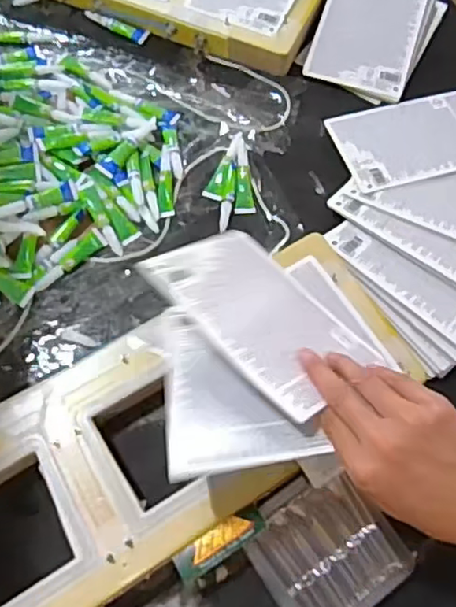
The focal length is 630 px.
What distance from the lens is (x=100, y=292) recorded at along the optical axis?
605mm

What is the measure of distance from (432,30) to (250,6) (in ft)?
0.737

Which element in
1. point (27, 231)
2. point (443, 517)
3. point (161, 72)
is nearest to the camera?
point (443, 517)

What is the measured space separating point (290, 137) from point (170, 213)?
161 mm

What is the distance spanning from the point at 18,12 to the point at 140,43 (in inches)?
6.20

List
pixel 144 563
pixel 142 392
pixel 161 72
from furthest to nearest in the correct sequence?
pixel 161 72
pixel 142 392
pixel 144 563

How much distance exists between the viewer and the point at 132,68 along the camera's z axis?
2.304 feet

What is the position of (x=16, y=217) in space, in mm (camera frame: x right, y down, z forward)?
(-199, -82, 597)

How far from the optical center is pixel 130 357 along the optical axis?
0.543 metres

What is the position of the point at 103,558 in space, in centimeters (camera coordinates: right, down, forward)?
(-9.0, 18.4, 48.5)

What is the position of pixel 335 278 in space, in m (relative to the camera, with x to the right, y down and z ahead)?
(0.098, -0.023, 0.569)

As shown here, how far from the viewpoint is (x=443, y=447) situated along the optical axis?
38.1 centimetres

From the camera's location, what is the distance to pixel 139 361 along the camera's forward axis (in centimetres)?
54.0

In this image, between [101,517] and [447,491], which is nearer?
[447,491]

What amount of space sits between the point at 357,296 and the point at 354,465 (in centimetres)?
20.4

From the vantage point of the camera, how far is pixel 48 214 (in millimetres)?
606

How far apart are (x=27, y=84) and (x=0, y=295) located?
0.241 meters

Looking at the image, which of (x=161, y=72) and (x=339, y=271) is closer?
(x=339, y=271)

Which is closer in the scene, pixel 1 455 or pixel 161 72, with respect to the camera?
pixel 1 455

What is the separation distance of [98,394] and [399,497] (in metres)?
0.261

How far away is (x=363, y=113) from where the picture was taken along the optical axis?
0.676 m

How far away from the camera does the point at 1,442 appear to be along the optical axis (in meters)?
0.522

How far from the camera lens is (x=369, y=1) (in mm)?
702
